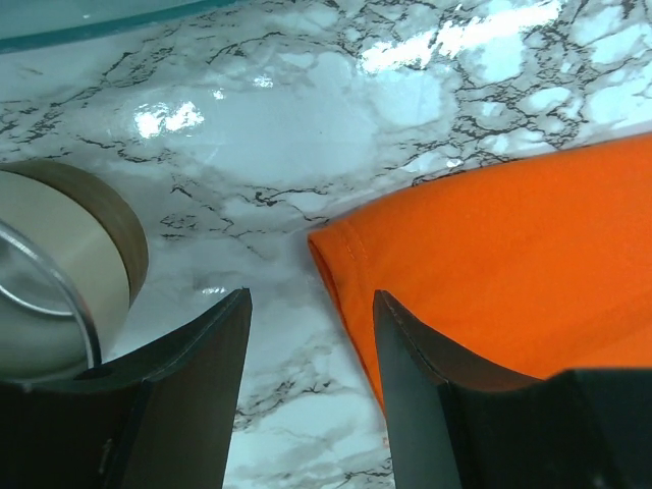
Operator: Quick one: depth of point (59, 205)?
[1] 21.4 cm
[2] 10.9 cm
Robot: 2
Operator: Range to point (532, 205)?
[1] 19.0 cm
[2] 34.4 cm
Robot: 1
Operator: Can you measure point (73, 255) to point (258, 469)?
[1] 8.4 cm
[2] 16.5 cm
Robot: 2
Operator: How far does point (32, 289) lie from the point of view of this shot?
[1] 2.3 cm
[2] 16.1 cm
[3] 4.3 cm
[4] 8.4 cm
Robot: 2
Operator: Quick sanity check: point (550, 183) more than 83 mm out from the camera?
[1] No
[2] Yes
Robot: 2
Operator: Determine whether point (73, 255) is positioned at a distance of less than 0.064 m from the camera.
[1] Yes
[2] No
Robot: 2
